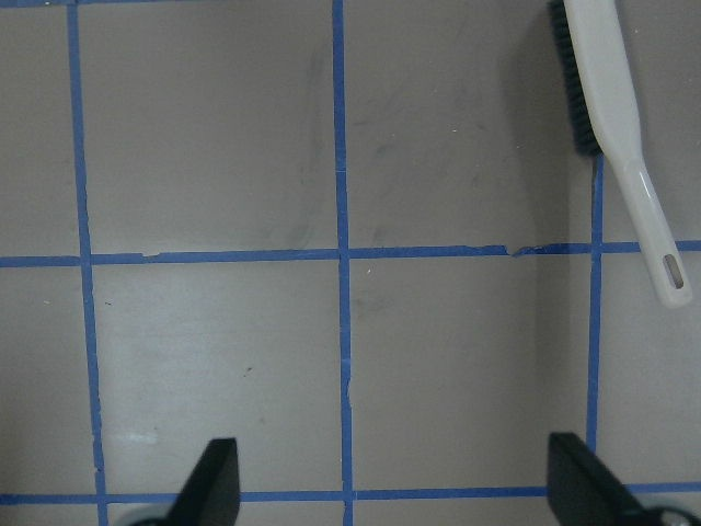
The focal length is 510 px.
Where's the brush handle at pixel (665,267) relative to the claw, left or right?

right

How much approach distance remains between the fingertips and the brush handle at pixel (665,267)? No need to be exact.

0.24 meters

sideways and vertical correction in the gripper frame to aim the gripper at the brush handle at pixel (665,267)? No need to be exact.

0.23 meters right, 0.03 meters up

